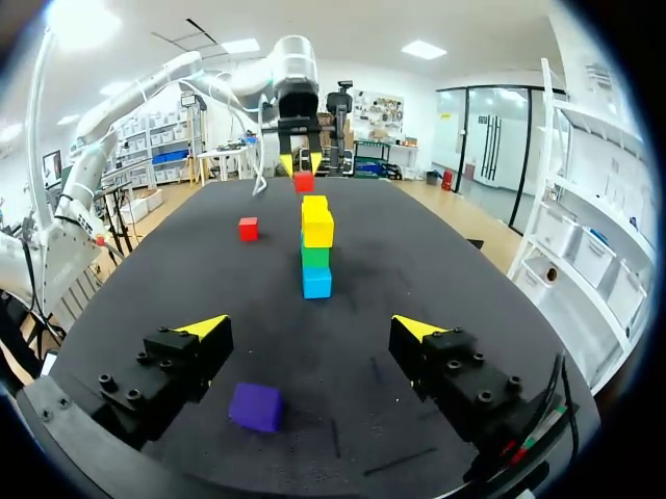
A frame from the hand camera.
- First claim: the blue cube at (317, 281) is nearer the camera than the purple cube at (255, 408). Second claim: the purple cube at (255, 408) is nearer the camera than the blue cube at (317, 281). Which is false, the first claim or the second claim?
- the first claim
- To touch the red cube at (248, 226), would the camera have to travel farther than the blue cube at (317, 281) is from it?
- yes
